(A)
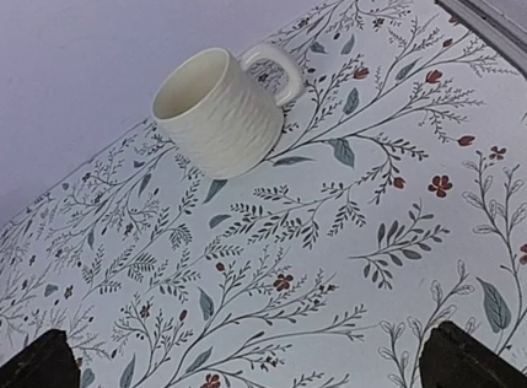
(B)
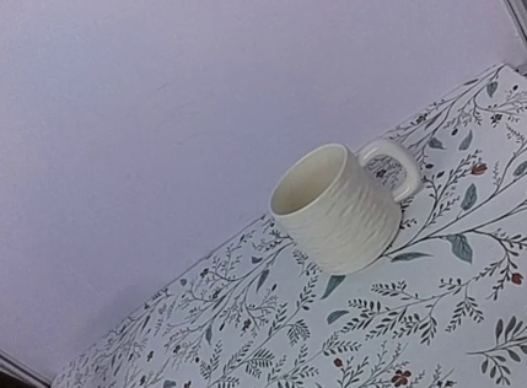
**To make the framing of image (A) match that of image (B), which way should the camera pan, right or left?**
Left.

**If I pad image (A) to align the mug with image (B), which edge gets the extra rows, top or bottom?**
Top.

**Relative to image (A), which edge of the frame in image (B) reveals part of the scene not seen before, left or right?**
Left.

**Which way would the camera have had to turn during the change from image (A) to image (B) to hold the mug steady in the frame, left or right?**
Right.

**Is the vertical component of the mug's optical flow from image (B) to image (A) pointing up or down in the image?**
Up.

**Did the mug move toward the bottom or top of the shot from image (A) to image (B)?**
Bottom.

